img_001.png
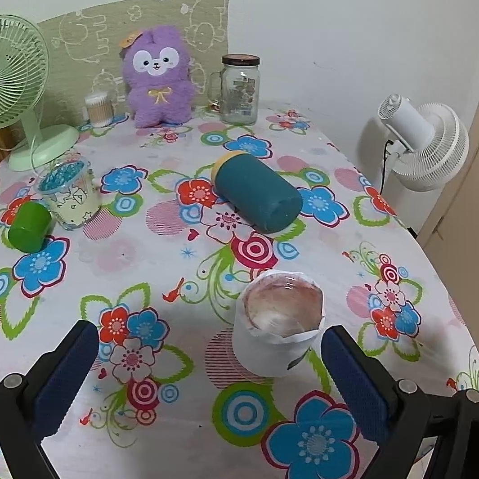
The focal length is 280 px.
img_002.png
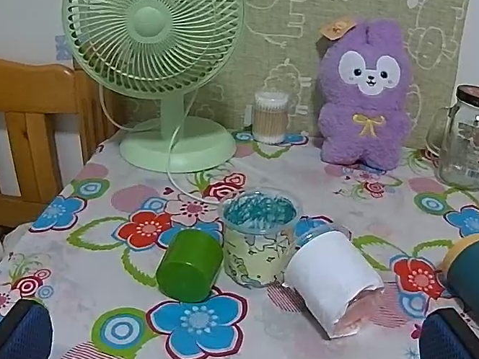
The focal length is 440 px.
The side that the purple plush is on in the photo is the right.
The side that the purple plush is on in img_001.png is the left.
